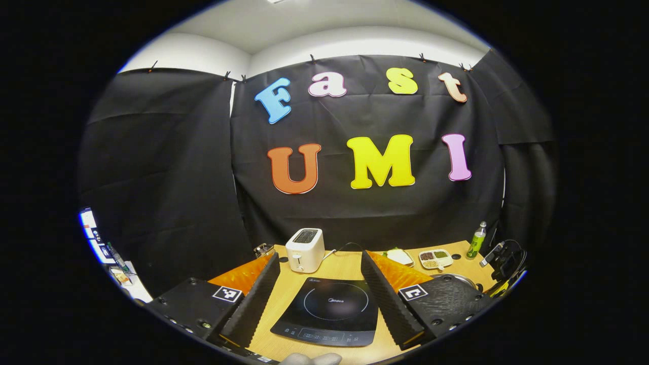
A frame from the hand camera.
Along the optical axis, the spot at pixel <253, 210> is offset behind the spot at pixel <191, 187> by 294 millimeters.
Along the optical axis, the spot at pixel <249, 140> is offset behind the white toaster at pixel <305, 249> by 361 millimeters.
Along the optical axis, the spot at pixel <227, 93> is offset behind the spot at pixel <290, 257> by 230 millimeters.
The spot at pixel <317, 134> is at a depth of 854 millimeters.
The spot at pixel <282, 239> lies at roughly 936 millimeters from the camera.
